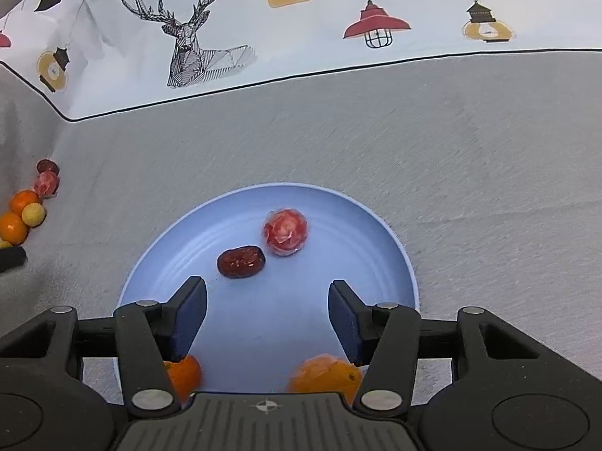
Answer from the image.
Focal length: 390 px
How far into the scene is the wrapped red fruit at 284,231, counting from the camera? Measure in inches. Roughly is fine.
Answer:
It's 10 in away.
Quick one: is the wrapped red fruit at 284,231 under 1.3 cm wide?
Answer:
no
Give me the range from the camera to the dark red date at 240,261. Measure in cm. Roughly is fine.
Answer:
Estimated at 26 cm.
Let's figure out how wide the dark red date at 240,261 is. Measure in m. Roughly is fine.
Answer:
0.02 m, roughly.
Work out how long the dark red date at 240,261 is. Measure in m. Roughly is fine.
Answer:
My estimate is 0.03 m.
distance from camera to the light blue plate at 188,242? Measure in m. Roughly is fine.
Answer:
Somewhere near 0.29 m.
